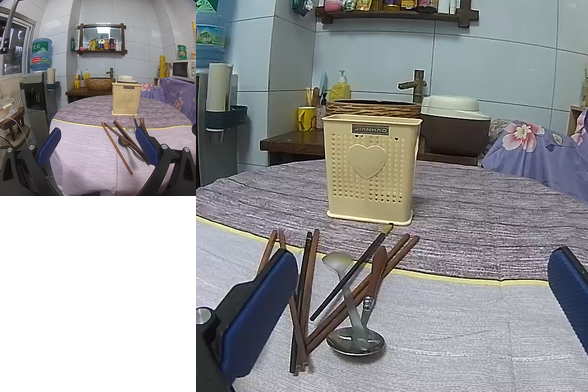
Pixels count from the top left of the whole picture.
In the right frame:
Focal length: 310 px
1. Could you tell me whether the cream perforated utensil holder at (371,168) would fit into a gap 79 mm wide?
nope
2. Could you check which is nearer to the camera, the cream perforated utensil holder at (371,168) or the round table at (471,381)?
round table
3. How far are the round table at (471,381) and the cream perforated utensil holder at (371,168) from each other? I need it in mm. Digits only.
316
